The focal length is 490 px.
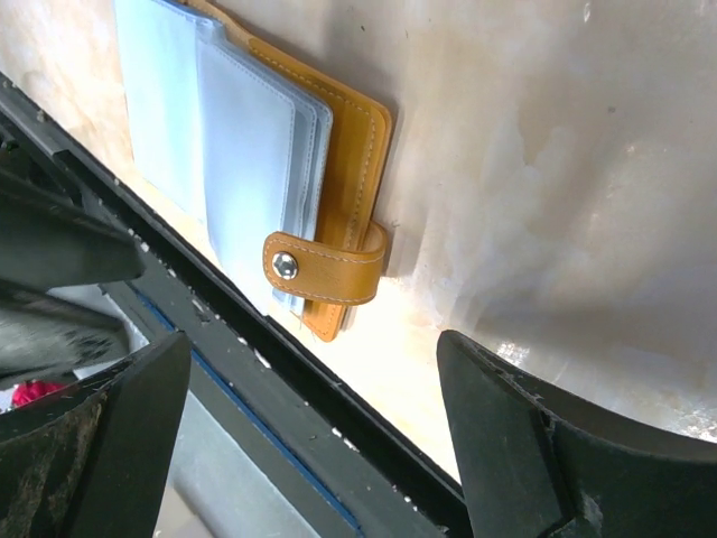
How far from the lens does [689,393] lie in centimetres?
11.6

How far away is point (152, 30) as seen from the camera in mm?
190

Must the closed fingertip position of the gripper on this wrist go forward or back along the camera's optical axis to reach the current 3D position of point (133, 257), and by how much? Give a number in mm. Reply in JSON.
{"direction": "back", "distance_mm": 20}

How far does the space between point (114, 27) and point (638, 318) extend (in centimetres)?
24.8

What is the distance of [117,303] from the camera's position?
1.366ft

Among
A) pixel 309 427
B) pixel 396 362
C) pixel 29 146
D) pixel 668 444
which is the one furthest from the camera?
pixel 29 146

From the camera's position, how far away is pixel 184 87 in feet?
0.63

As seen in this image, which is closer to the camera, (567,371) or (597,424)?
(597,424)

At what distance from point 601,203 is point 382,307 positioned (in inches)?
3.40

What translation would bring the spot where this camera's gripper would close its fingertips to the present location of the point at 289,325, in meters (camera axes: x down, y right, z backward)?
(0.006, -0.019, -0.082)

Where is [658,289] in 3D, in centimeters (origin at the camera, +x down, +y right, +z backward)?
(0.5, 6.6, -11.1)

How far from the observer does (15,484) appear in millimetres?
60

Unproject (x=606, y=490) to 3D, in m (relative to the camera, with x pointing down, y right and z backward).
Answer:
(0.028, 0.032, -0.064)

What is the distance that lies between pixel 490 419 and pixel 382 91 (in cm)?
9.1

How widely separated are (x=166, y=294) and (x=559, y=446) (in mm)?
304

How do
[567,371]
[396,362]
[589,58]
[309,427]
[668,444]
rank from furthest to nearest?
[309,427] → [396,362] → [567,371] → [589,58] → [668,444]

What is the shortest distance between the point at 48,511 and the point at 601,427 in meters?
0.09

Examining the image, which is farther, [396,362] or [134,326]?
[134,326]

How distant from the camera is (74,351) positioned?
0.11 meters

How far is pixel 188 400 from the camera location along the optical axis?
396 mm

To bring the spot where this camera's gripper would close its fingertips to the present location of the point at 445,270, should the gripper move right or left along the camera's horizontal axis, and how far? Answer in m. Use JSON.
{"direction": "right", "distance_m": 0.040}

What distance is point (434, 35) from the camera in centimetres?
12.0

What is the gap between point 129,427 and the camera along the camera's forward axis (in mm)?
97

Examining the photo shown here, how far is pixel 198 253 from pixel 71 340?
18.2 centimetres

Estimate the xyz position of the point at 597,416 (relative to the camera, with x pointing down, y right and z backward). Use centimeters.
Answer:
(2.6, 4.1, -8.6)

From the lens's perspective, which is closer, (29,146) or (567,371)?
(567,371)

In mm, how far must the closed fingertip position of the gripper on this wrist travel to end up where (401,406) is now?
68
